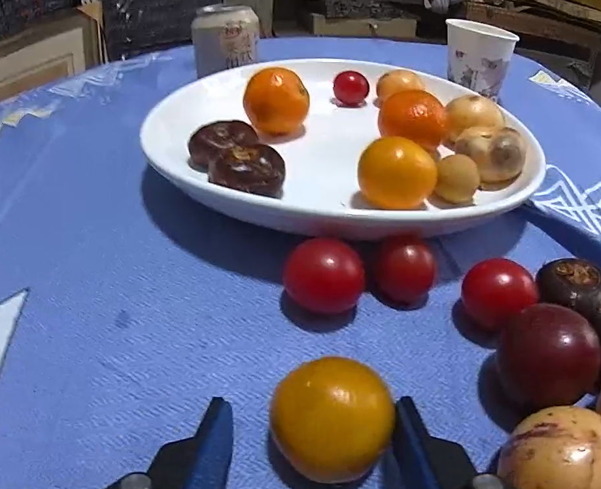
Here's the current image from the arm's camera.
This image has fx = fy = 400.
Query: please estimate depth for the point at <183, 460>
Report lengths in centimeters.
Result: ~7.9 centimeters
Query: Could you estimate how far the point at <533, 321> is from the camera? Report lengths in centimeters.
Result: ~11.8 centimeters
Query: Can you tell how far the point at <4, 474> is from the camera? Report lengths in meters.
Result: ~0.104 meters
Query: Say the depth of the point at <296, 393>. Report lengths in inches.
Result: ~4.0 inches
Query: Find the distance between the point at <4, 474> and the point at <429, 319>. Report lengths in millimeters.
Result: ~187 millimeters
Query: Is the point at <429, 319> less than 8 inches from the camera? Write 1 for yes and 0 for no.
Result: 1
